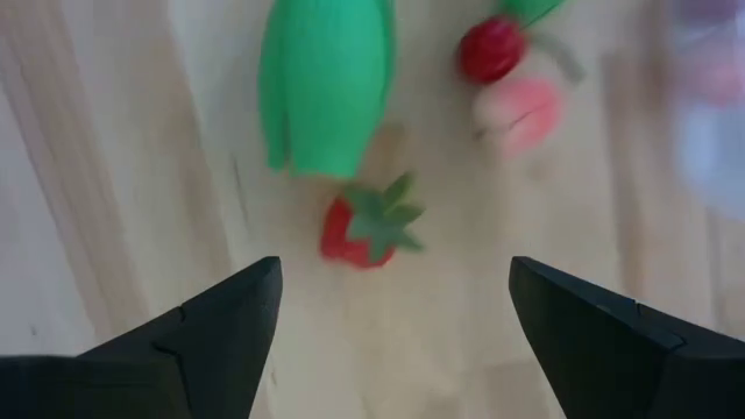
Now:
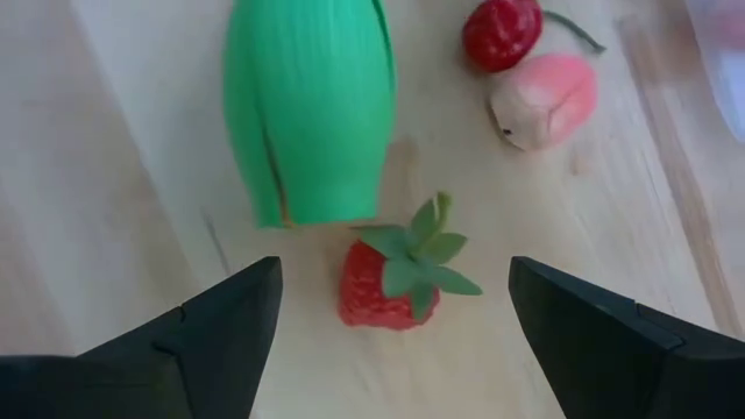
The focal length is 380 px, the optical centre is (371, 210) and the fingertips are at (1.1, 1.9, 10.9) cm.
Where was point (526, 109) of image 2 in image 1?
[492, 119]
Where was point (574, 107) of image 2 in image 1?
[531, 124]
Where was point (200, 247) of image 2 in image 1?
[225, 180]
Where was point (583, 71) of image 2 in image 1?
[547, 96]
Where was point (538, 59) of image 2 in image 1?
[515, 79]
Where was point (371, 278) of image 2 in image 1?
[343, 223]
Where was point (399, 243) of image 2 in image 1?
[371, 204]
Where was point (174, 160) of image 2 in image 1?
[216, 107]
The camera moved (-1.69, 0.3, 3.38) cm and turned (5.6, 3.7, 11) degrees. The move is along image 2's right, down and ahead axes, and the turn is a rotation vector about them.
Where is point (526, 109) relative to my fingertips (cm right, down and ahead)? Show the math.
Same point in image 1: (492, 119)
Lens distortion: small
With the camera's turn undone = (492, 119) rotated by (-5.6, -3.7, -11) degrees = (448, 140)
Parallax in x = 448 - 526 = -78 px
Pixels from centre = 448 - 371 = 77 px
Depth = (focal length * move right - pixels from centre * move ahead) / parallax = (380 * (-1.69) - 77 * 3.38) / (-78) = (-642.2 - 260.26) / (-78) = -902.46 / (-78) = 11.6 cm
Right of the camera = (x - centre x) * depth / focal length = (526 - 371) * 11.6 / 380 = 4.7 cm
Down from the camera = (y - centre y) * depth / focal length = (109 - 210) * 11.6 / 380 = -3.1 cm
Offset = (right, down, depth) - fingertips = (4.7, -3.1, 11.6) - (1.1, 1.9, 10.9) = (3.6, -5.0, 0.7) cm
Between the fingers? no
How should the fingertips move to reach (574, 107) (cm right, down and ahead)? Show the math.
Same point in image 1: (531, 124)
Lens distortion: small
With the camera's turn undone = (531, 124) rotated by (-5.6, -3.7, -11) degrees = (485, 138)
Parallax in x = 485 - 574 = -89 px
Pixels from centre = 485 - 371 = 114 px
Depth = (focal length * move right - pixels from centre * move ahead) / parallax = (380 * (-1.69) - 114 * 3.38) / (-89) = (-642.2 - 385.32) / (-89) = -1027.52 / (-89) = 11.5 cm
Right of the camera = (x - centre x) * depth / focal length = (574 - 371) * 11.5 / 380 = 6.1 cm
Down from the camera = (y - centre y) * depth / focal length = (107 - 210) * 11.5 / 380 = -3.1 cm
Offset = (right, down, depth) - fingertips = (6.1, -3.1, 11.5) - (1.1, 1.9, 10.9) = (5.0, -5.0, 0.6) cm
Between the fingers? no
